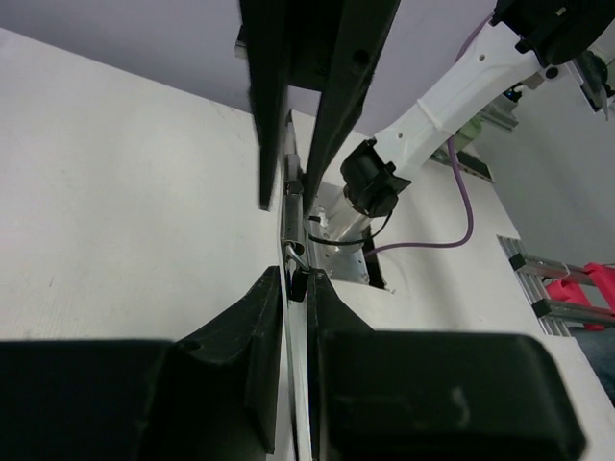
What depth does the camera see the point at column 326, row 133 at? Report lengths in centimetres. 17.3 centimetres
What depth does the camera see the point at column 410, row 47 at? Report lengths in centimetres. 68.8 centimetres
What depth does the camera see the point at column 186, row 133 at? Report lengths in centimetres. 59.0 centimetres
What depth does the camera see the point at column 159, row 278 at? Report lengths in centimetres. 42.7 centimetres
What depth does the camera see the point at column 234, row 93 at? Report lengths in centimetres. 70.6 centimetres
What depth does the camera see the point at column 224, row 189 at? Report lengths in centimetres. 55.8 centimetres
